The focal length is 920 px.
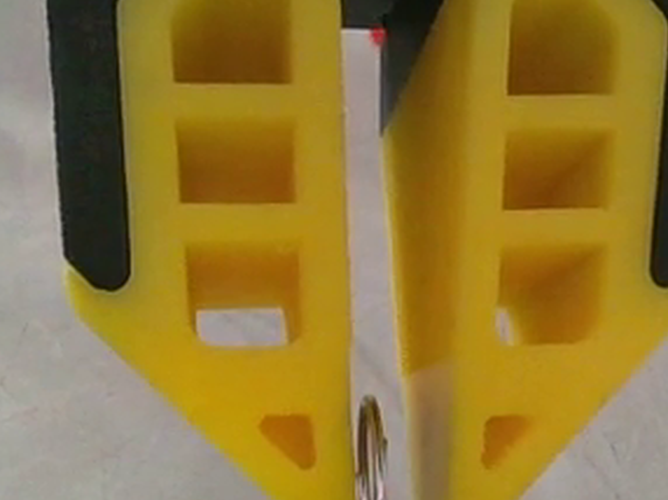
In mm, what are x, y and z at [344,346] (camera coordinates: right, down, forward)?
(1, 9, 87)

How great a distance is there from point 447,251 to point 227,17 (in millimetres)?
32

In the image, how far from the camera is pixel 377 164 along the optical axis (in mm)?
329

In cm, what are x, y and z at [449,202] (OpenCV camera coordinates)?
(1.2, -0.5, 9.5)

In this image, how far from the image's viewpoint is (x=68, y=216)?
8.3 cm

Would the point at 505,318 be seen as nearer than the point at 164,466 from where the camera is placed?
Yes

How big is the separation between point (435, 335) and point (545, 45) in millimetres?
33

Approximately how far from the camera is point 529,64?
0.311 feet

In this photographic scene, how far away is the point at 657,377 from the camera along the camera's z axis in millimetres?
277

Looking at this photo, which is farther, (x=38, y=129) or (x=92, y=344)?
(x=38, y=129)

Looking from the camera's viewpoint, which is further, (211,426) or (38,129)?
(38,129)

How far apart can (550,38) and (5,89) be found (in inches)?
12.30

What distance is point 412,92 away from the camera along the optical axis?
0.114 metres

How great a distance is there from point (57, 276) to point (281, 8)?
0.766 ft

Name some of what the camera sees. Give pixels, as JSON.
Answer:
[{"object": "keyring", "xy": [372, 461]}]

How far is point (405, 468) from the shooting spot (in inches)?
9.92

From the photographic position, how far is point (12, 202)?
0.322m

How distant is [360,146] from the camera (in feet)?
1.105
